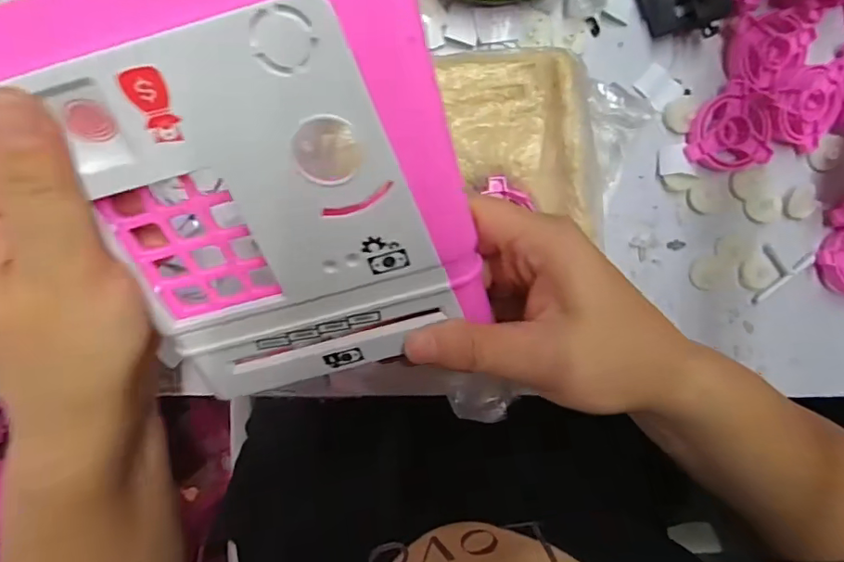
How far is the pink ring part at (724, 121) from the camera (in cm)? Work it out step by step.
Edge pixels: (732, 82), (732, 171)
True span: about 5.7 cm
Span in the image = 171 - 82 = 89 px
Focal length: about 520 px
Depth = focal length * true span / span in the image = 520 * 5.7 / 89 = 33.3 cm
